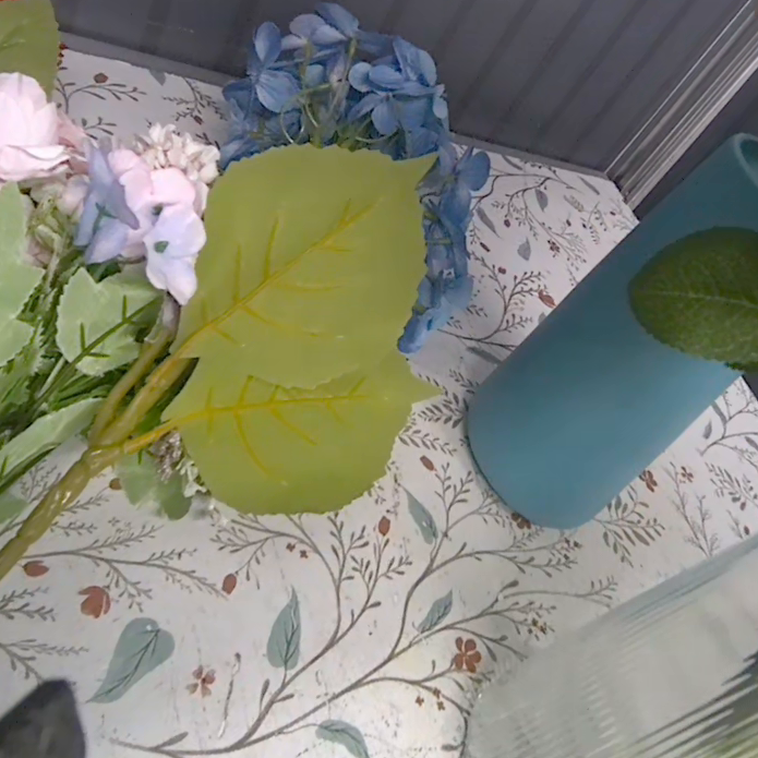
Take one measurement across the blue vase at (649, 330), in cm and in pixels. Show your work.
Real size ≈ 8.4 cm
Opposite edges: (590, 271), (718, 398)
Size in pixels = √((718 - 590)² + (398 - 271)²) = 180 px
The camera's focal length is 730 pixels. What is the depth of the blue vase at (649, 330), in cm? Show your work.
Depth = focal length × real size / size in pixels = 730 × 8.4 / 180 = 34.1 cm
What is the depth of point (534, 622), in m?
0.380
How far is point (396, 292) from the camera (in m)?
0.332
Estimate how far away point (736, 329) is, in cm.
18.9
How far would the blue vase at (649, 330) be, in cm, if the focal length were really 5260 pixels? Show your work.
Depth = focal length × real size / size in pixels = 5260 × 8.4 / 180 = 245.5 cm
